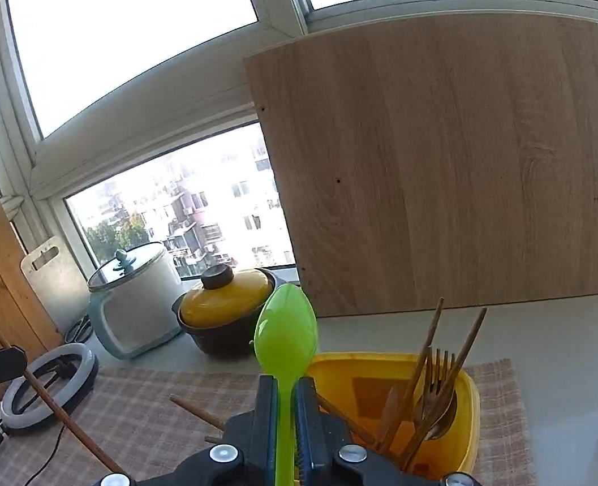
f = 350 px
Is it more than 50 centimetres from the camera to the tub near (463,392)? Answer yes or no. no
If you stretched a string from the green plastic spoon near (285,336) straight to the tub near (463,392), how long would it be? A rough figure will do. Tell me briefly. roughly 15 centimetres
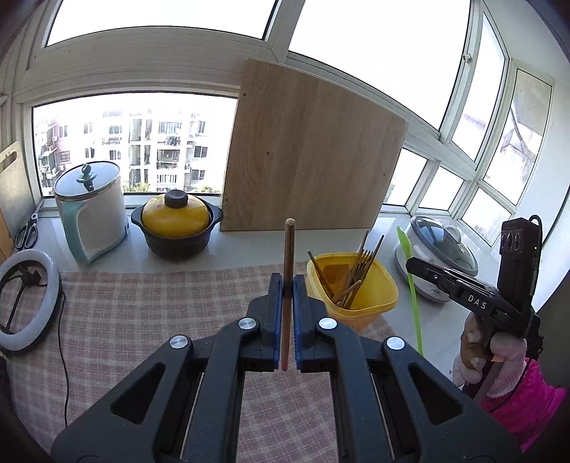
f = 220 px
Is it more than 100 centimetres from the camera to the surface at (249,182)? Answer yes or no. no
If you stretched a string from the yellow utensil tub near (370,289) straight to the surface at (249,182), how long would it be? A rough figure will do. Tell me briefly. roughly 35 centimetres
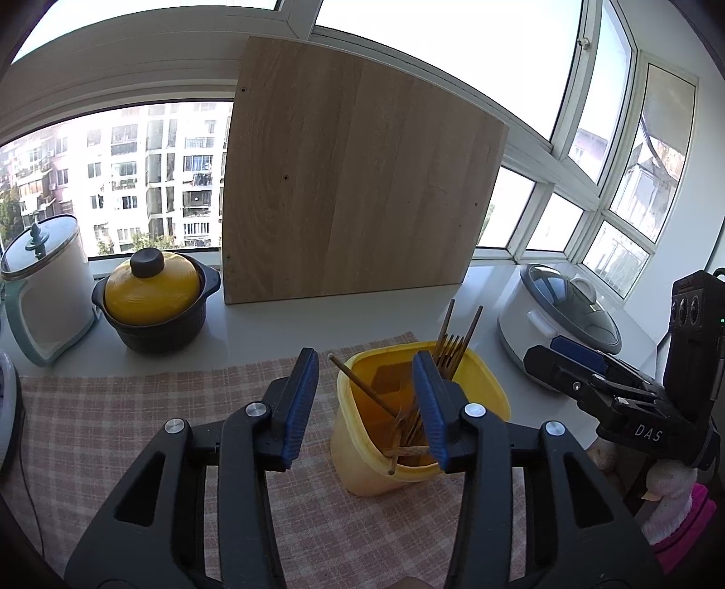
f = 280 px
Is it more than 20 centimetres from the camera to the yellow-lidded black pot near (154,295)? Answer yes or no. yes
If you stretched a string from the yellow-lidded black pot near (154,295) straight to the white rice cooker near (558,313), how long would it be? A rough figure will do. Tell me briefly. roughly 58 centimetres
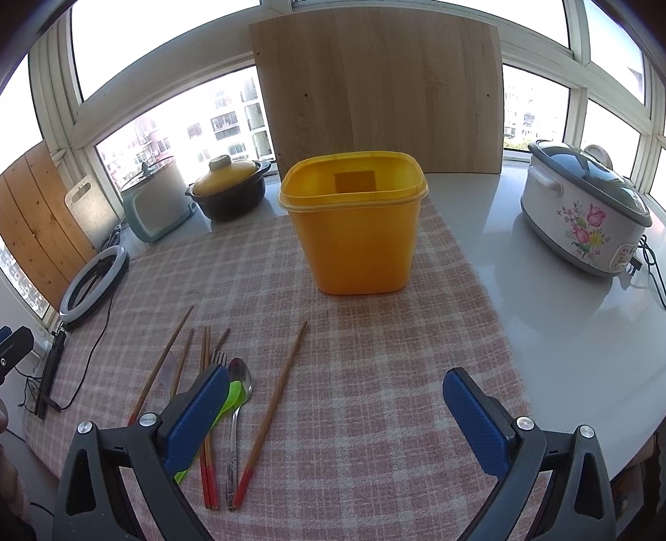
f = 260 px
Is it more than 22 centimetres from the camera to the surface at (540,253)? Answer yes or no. yes
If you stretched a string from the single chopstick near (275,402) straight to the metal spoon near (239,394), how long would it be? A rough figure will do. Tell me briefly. roughly 4 centimetres
